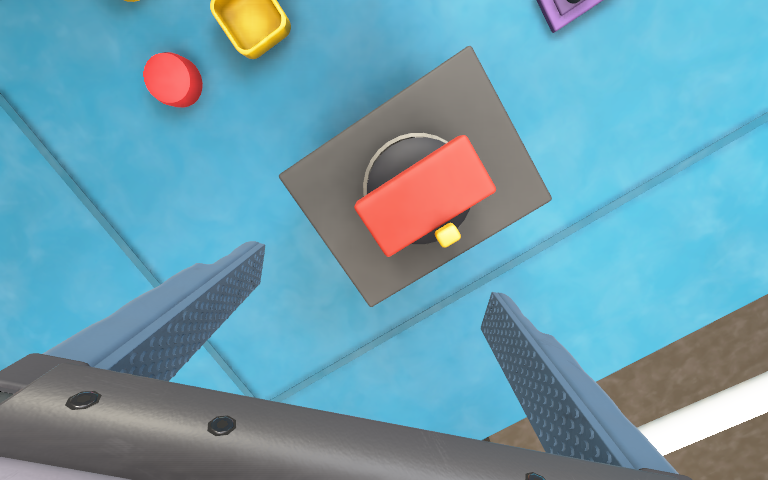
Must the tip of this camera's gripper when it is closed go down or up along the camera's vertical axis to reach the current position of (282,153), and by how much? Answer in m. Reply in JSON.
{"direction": "up", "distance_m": 0.109}

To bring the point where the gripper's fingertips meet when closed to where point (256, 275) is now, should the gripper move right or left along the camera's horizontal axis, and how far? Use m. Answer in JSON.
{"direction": "left", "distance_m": 0.064}

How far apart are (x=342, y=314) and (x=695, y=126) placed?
1.260ft

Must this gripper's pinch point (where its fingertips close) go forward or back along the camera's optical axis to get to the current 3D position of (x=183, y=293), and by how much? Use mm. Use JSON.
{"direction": "back", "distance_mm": 80}

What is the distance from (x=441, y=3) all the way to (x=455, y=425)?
432 mm

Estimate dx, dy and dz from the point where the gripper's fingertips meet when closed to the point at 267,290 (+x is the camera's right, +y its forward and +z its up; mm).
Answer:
(-117, 172, -26)

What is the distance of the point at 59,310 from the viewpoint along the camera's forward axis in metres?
0.385

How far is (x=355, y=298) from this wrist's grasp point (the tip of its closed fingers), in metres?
0.179

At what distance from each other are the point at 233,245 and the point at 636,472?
0.359m

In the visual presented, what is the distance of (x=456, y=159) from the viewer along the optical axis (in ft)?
0.529

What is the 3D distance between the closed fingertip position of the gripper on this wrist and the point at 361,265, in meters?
0.023

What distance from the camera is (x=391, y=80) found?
329 millimetres

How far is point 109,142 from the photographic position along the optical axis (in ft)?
1.126

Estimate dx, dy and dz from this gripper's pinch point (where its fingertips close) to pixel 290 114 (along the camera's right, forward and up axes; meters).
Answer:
(-0.082, 0.130, 0.143)

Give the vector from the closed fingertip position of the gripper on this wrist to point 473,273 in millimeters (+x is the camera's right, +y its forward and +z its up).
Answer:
(97, 167, -8)

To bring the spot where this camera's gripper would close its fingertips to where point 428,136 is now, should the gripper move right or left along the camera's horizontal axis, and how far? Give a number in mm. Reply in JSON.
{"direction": "right", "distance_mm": 29}

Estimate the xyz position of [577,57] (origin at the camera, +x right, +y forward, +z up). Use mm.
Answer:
(173, 324, 163)

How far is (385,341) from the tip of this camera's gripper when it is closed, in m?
0.204

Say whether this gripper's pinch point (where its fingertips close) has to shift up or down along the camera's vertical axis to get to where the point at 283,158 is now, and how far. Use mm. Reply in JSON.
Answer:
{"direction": "up", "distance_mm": 105}

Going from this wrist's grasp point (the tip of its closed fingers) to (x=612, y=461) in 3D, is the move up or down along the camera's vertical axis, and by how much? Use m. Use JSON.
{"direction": "down", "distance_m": 0.032}
